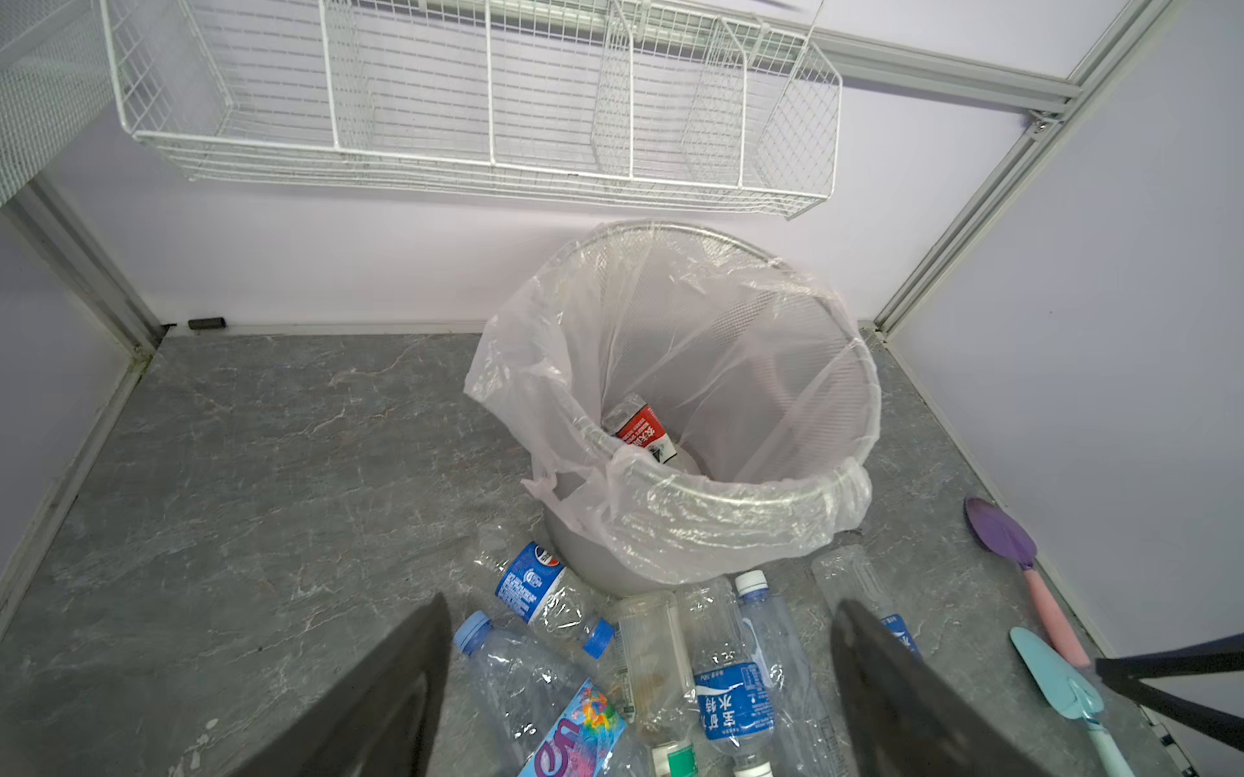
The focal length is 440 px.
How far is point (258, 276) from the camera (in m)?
0.551
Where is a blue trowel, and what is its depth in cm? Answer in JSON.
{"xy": [1073, 697], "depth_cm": 47.9}
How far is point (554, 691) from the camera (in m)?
0.372
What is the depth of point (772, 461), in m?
0.426
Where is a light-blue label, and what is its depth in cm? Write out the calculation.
Position in the image: (736, 710)
Endpoints: (700, 709), (767, 693)
Size in the image = √((767 − 700)² + (709 − 693)²) = 69 px
True size ≈ 6.0 cm
Distance from the camera = focal length × true size ÷ size in the image = 440 × 6.0 ÷ 69 = 38.3 cm
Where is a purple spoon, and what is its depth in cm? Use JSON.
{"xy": [995, 527], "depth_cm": 60.6}
